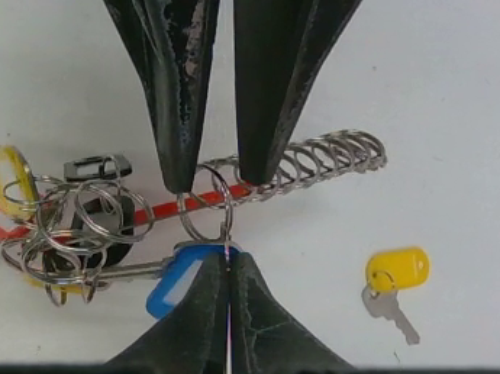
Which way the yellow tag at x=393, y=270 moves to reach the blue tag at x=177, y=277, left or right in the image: left.
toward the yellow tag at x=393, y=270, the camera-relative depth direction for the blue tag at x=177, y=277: farther
